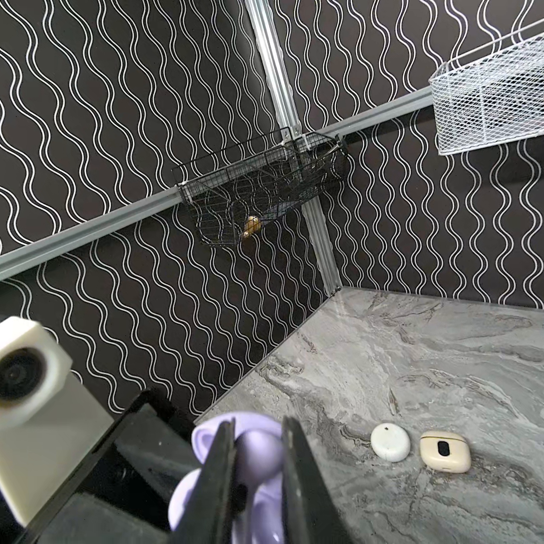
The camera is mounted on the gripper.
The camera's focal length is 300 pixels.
Is the round white case near (391, 441) to the right or left of the gripper in the image?
right
If the lavender earbud near (260, 454) were picked up and set down at the round white case near (391, 441), which way would it have moved across the image: left or right?
right
Which way must the beige case near (444, 451) move to reach the lavender earbud near (260, 454), left or right?
left
Judging by depth from the camera, is the lavender earbud near (260, 454) farther or closer than the beige case near (444, 451)?
closer
which vertical way in the frame should the gripper move to stay clear of the round white case near (391, 441)?
up
Would carrying the round white case near (391, 441) to the lavender earbud near (260, 454) move it farther from the camera or closer to the camera?
closer
Up or down: which image direction moves the gripper toward the beige case near (444, 451)?
down
